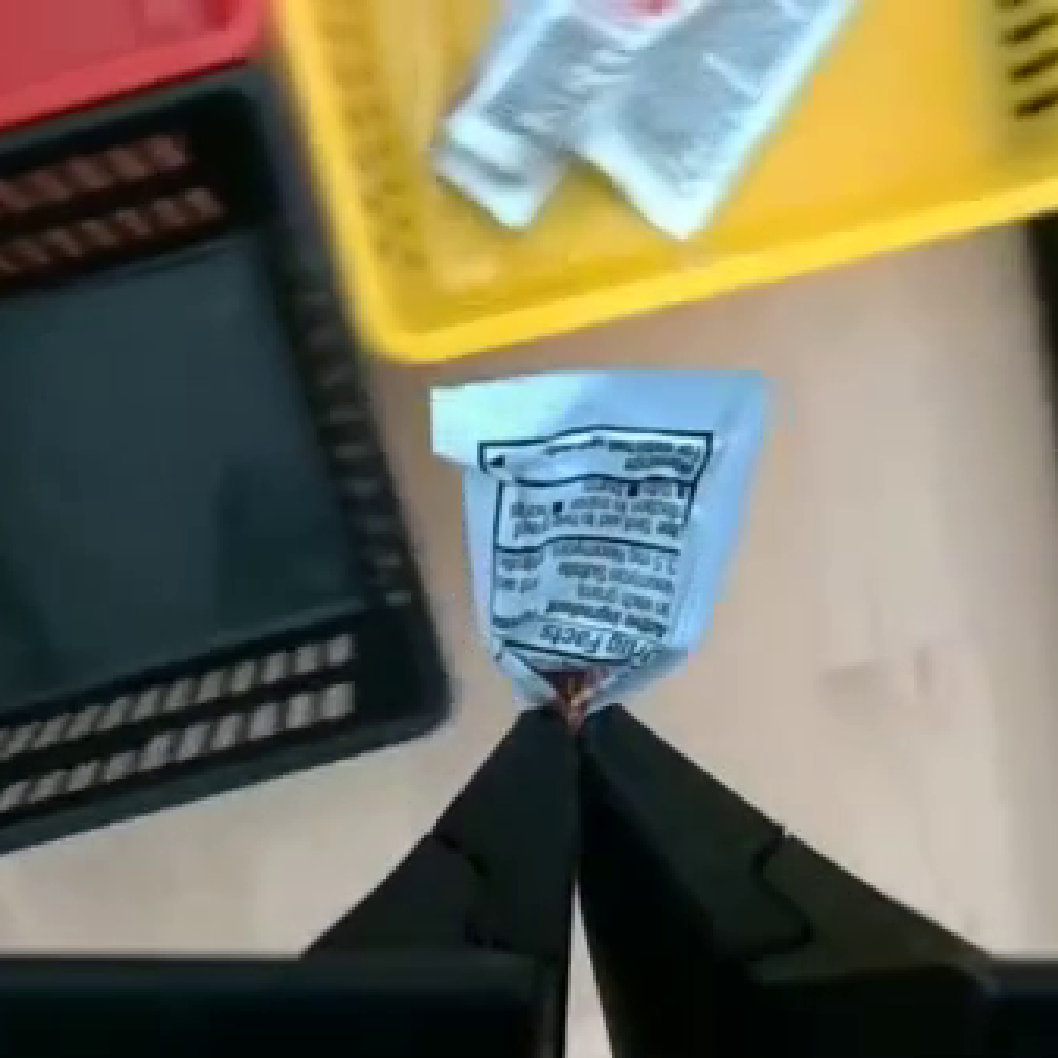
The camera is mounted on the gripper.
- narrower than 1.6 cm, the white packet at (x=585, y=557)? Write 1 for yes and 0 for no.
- 0
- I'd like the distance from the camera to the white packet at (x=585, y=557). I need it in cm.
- 10.1 cm.
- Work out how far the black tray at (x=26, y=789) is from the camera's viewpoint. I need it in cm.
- 18.3 cm.
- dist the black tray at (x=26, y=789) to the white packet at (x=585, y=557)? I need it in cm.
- 12.9 cm.
